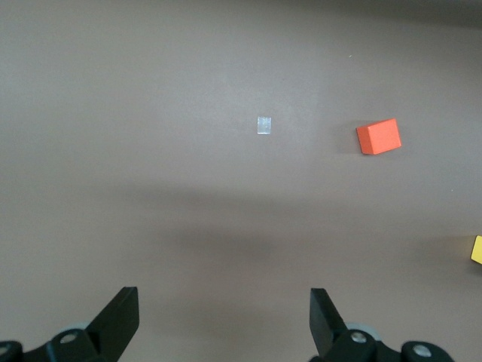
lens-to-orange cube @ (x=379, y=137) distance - 485 mm
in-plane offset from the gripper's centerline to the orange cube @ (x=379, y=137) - right: 237 mm, up: 111 mm
